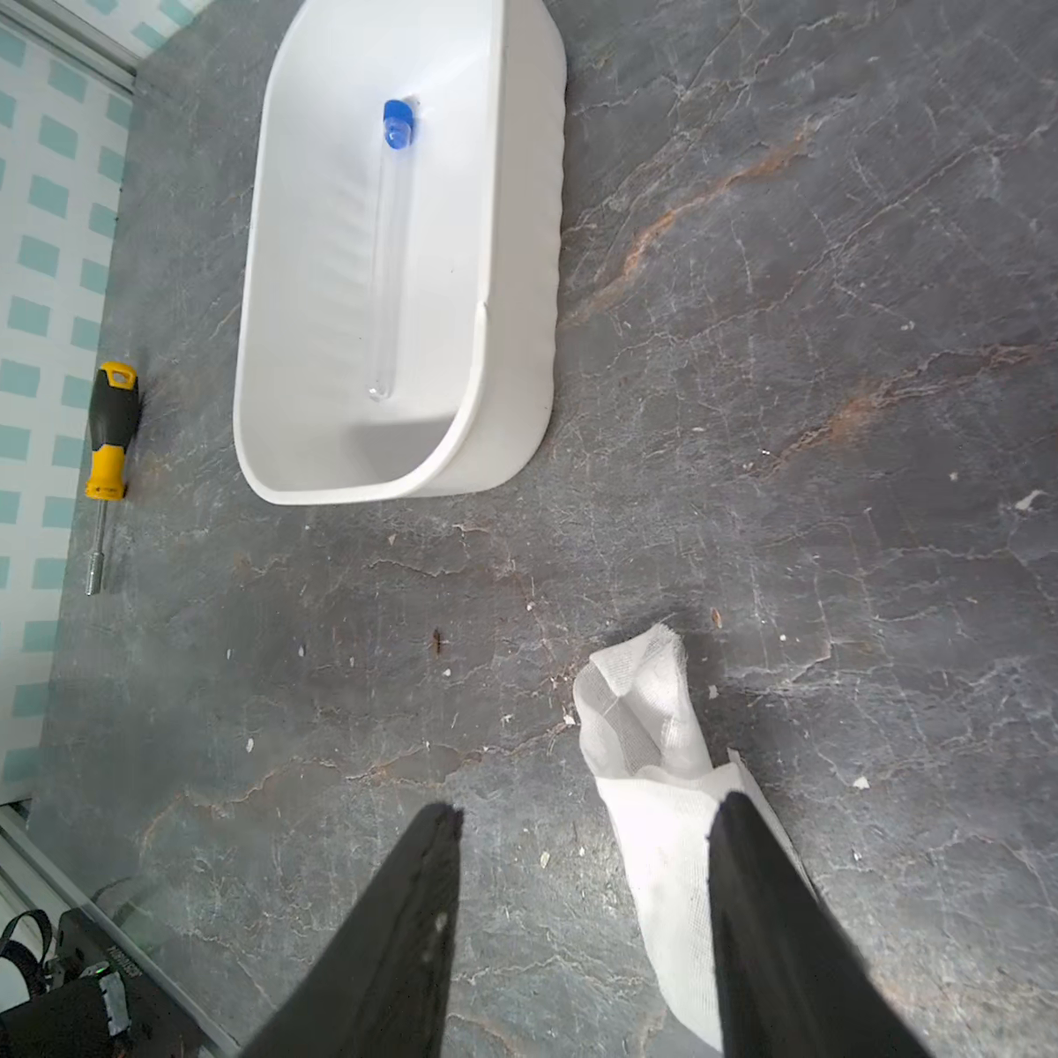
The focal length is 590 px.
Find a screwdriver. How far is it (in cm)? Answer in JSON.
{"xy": [116, 402], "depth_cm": 48.9}
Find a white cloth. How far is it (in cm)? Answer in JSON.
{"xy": [663, 787], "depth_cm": 18.7}
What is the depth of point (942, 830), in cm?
17.7
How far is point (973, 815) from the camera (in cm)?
17.3
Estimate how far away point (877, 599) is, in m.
0.193
